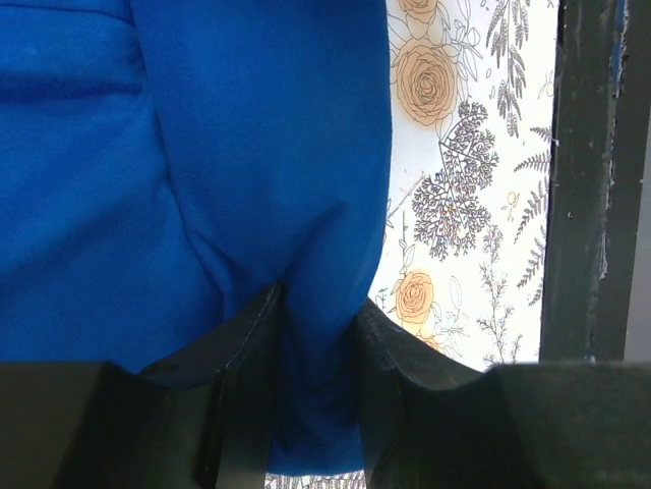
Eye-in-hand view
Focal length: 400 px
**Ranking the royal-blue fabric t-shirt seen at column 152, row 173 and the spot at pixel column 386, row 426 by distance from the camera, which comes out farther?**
The royal-blue fabric t-shirt seen at column 152, row 173.

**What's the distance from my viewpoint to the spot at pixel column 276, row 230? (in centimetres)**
Depth: 12.3 centimetres.

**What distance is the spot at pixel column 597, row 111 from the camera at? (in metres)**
About 0.274 metres from the camera.

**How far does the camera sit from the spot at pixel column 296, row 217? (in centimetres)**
Its depth is about 12.0 centimetres.

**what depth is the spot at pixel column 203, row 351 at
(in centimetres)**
Looks like 8.5 centimetres.

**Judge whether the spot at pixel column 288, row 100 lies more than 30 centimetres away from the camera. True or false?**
false

